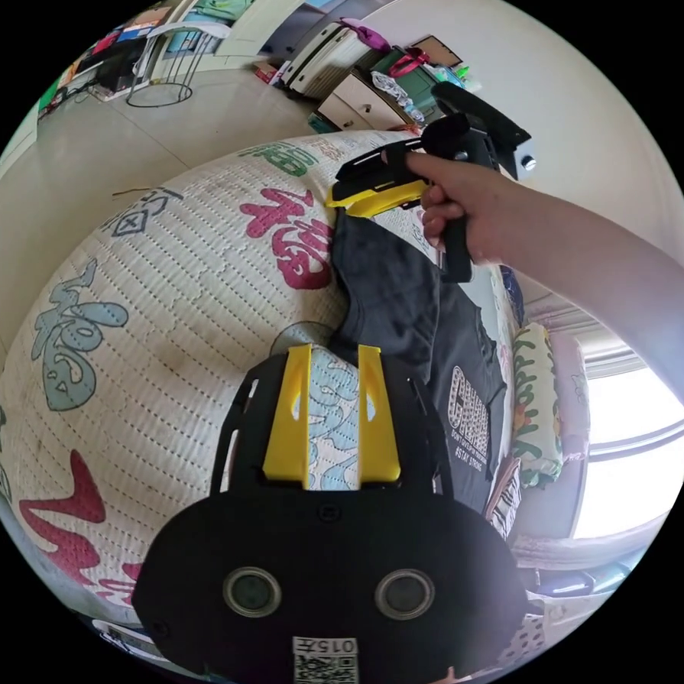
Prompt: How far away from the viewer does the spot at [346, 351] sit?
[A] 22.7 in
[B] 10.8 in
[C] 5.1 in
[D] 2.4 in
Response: [B]

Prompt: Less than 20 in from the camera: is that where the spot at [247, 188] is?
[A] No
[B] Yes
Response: [B]

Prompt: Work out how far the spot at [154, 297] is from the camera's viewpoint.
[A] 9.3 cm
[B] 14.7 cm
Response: [B]

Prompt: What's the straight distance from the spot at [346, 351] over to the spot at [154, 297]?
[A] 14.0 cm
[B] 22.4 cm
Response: [B]

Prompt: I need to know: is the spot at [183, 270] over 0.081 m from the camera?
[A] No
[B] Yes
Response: [B]

